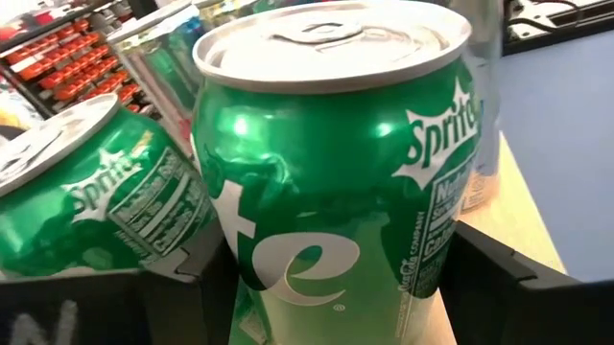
sensor-to-shiny aluminium cylinder at column 335, row 182 distance:
5.7 centimeters
front-most of the point at column 136, row 306, the point at column 242, row 220:
the point at column 136, row 306
the point at column 215, row 226 depth value:
8.8 centimeters
depth order the point at column 318, row 37 vs the point at column 184, row 178 - farther:
the point at column 184, row 178
